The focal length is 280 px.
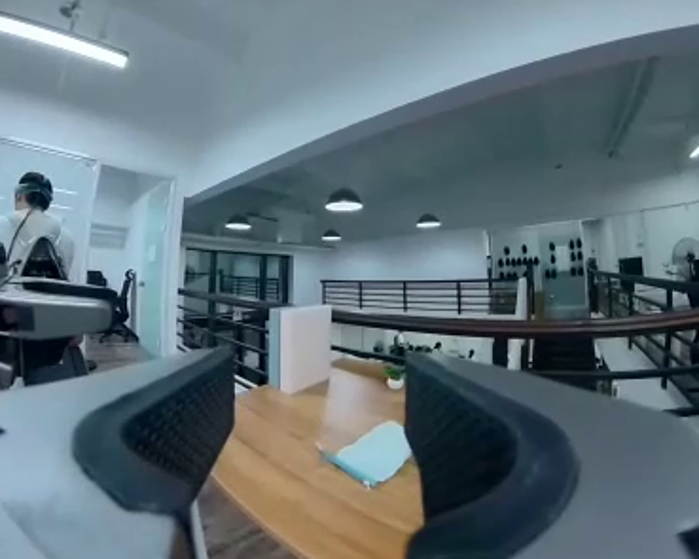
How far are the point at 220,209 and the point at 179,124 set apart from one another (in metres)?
2.67

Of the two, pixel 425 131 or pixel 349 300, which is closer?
pixel 425 131

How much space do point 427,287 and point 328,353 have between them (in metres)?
5.74

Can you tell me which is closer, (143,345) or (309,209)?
(143,345)

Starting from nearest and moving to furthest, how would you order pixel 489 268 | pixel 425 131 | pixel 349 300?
pixel 425 131 < pixel 489 268 < pixel 349 300

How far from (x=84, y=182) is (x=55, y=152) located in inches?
17.50

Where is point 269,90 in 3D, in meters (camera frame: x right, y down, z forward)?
(-0.702, -1.667, 2.117)

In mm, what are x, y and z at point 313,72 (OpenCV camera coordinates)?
(-256, -1559, 1801)

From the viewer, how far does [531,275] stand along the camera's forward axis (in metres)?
5.87

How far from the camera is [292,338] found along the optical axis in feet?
3.59

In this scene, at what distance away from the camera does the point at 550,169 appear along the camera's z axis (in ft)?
15.06

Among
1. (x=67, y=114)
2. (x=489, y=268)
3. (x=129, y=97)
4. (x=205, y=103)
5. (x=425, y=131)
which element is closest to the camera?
(x=67, y=114)

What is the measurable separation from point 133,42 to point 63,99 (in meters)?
0.99

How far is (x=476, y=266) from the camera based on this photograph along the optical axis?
19.884 ft

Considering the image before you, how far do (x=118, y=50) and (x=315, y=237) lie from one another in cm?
575.5

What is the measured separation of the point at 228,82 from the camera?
258.8 cm

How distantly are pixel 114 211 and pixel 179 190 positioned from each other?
229.7cm

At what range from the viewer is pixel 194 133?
2.96 metres

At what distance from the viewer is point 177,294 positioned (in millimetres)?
3091

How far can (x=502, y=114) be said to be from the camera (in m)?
3.33

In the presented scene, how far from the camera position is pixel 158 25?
172.5 centimetres

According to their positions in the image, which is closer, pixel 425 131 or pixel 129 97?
pixel 129 97

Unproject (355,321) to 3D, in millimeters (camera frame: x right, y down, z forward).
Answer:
(33, 241, 1688)
